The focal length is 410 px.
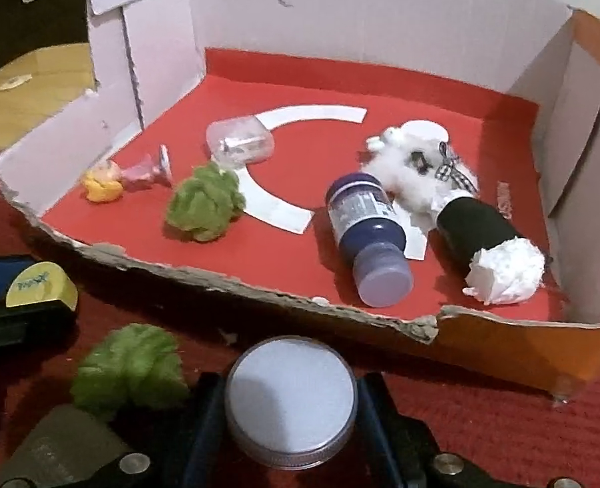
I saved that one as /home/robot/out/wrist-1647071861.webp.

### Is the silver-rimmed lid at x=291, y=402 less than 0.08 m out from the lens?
no

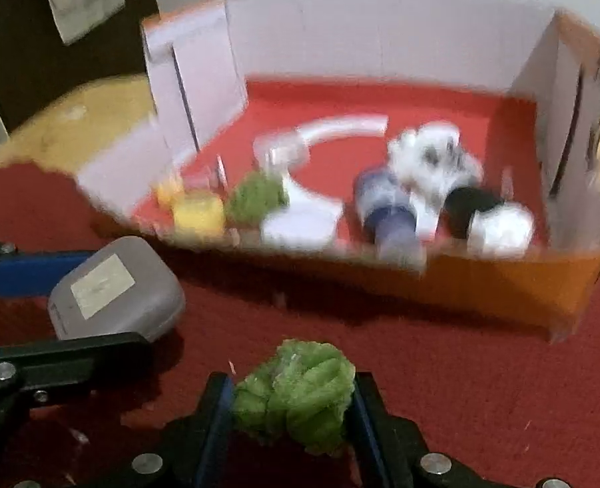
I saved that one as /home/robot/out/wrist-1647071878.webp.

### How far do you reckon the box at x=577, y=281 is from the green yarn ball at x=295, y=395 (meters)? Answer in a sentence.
The Euclidean distance from the box at x=577, y=281 to the green yarn ball at x=295, y=395 measures 0.11 m.

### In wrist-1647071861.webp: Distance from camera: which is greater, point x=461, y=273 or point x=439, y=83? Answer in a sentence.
Of point x=461, y=273 and point x=439, y=83, the more remote from the camera is point x=439, y=83.

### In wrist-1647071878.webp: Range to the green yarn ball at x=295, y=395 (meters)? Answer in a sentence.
From where the picture was taken, the green yarn ball at x=295, y=395 is about 0.10 m away.

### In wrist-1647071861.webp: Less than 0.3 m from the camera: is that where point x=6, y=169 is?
yes

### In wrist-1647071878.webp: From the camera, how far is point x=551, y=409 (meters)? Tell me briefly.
Point x=551, y=409 appears at a camera distance of 0.14 m.

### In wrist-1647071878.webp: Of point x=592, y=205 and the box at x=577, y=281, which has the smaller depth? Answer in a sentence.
From the camera's viewpoint, the closer of point x=592, y=205 and the box at x=577, y=281 is the box at x=577, y=281.

